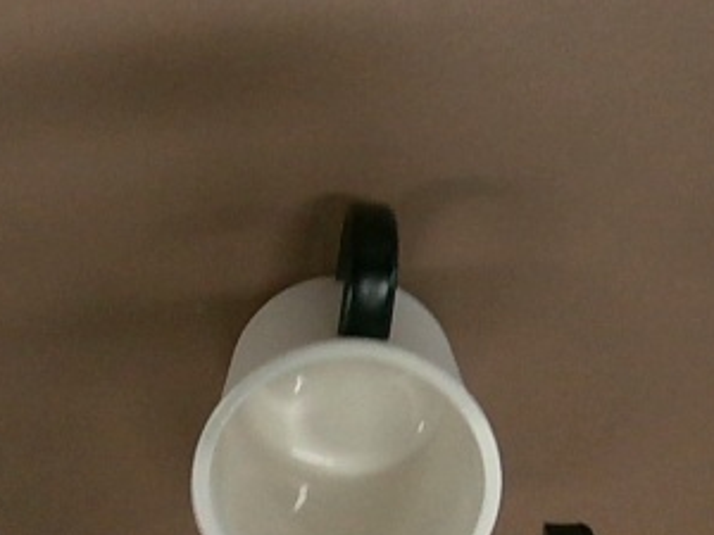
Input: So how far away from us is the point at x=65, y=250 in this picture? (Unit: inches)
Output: roughly 13.6 in
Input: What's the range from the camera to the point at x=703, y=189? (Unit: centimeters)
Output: roughly 34.3 cm
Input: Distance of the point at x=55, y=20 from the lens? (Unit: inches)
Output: roughly 12.6 in
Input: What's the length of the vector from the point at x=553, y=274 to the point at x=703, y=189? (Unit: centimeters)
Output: roughly 6.3 cm
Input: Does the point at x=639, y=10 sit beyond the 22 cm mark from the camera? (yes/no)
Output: yes
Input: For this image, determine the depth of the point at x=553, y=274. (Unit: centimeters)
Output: roughly 35.2 cm
